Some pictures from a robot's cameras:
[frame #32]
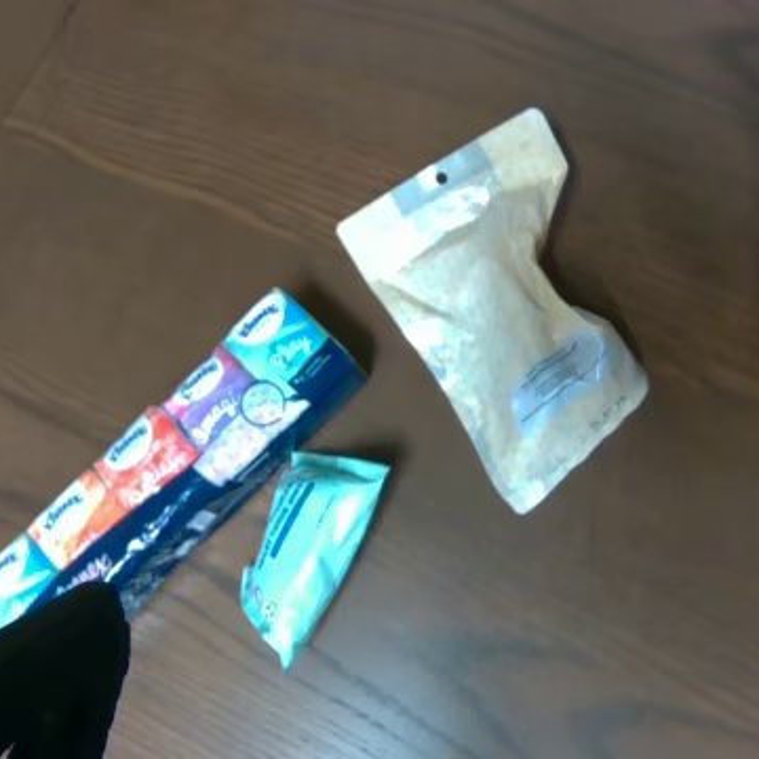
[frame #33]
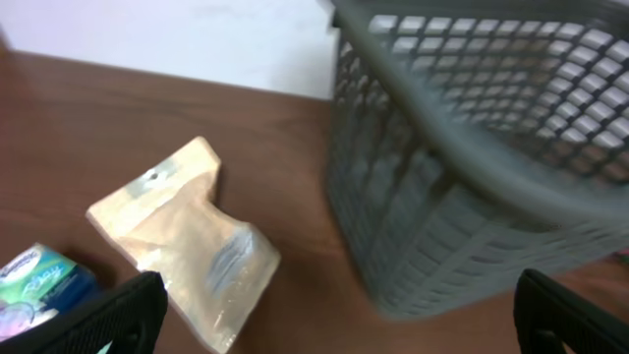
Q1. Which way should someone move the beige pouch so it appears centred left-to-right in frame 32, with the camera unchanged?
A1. left

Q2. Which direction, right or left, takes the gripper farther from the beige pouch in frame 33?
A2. right

